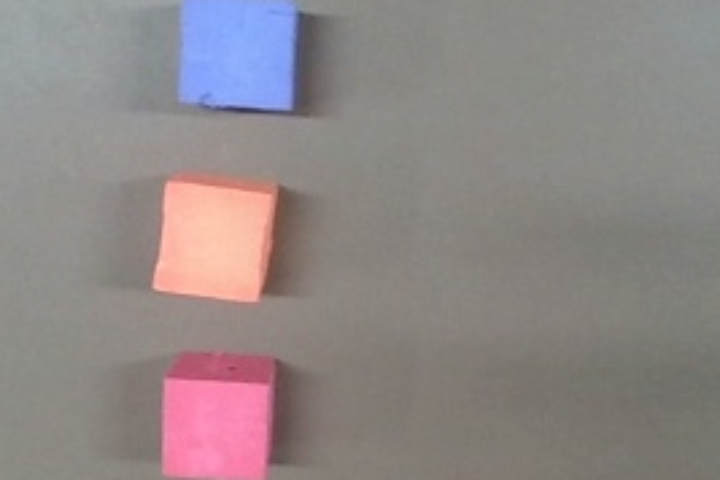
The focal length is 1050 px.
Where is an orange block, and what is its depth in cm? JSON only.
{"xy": [211, 238], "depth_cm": 58.3}
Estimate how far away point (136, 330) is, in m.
0.651
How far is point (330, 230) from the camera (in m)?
0.641
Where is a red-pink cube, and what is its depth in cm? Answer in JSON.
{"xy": [219, 416], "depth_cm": 60.0}
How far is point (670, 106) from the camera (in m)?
0.627
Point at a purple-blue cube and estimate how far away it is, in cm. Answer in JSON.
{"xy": [238, 52], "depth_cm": 56.9}
